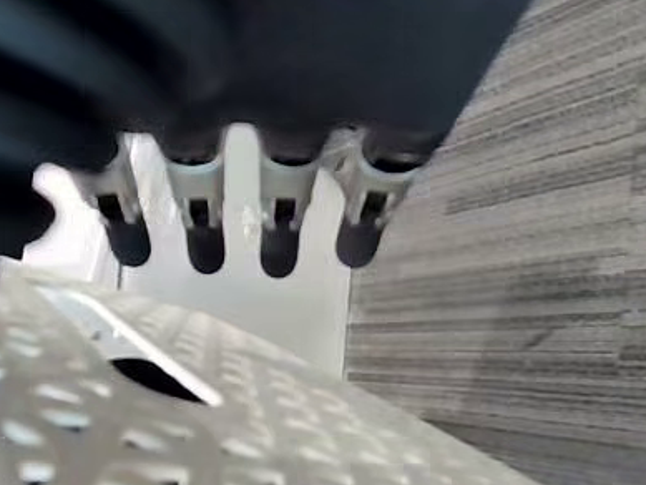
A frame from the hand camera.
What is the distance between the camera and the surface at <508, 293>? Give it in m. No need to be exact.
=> about 0.66 m
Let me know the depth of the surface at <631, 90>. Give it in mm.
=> about 607 mm
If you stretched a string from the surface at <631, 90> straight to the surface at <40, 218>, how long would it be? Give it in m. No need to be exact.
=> about 0.67 m
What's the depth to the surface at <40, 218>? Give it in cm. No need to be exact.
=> about 6 cm
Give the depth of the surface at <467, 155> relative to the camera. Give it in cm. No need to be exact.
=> about 75 cm
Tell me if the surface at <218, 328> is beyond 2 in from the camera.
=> yes
